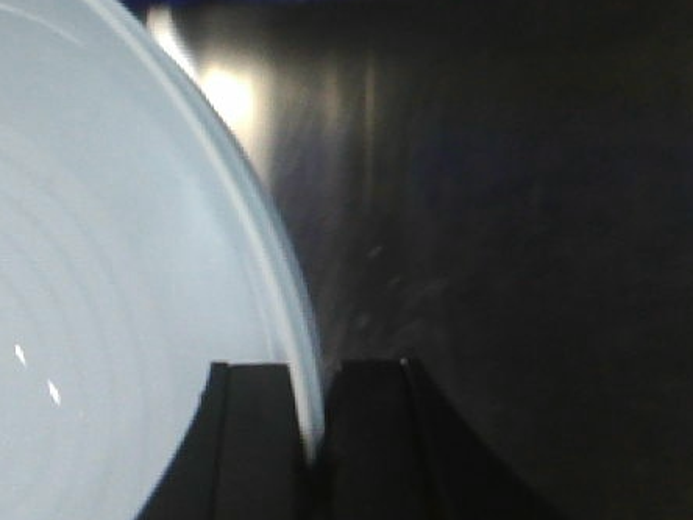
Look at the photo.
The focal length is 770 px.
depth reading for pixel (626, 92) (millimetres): 340
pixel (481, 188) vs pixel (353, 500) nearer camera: pixel (353, 500)
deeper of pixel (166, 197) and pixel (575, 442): pixel (575, 442)
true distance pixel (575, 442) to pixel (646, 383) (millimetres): 32
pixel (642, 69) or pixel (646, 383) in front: pixel (646, 383)
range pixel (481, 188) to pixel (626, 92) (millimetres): 77
